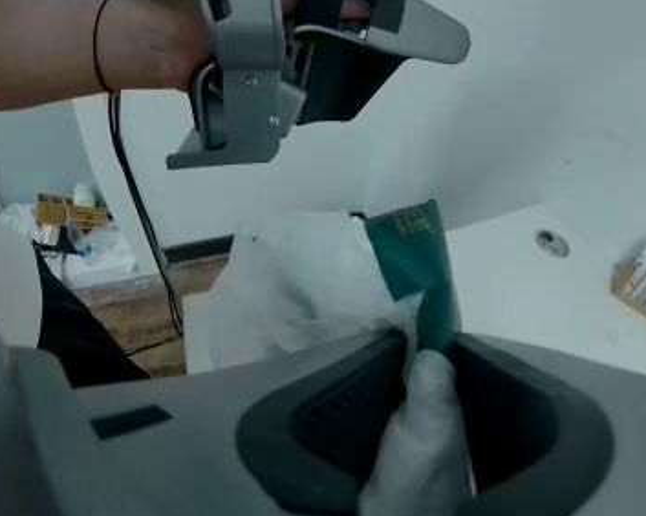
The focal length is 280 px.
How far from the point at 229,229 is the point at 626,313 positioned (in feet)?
4.00

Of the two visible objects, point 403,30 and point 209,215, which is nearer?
point 403,30

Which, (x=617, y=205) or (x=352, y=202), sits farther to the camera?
(x=352, y=202)

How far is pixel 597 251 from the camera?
0.33m

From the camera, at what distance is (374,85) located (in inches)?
6.13

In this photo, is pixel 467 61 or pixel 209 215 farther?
pixel 209 215

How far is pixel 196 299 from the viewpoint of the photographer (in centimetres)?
30.6

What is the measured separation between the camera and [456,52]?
0.12m

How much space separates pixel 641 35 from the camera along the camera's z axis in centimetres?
12.8

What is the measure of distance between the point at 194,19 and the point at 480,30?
2.121 ft

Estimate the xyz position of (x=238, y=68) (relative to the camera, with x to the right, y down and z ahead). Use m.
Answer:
(-0.043, -0.079, 0.109)

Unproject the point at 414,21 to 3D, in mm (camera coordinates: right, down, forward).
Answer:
(36, -117, 100)

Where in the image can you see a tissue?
[291,284]

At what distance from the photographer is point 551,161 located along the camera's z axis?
36.4 cm

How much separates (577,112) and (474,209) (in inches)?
13.74

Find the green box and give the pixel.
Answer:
(401,251)

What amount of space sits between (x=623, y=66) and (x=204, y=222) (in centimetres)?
127.5

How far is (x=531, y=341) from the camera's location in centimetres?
25.9

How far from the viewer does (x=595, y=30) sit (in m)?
0.19
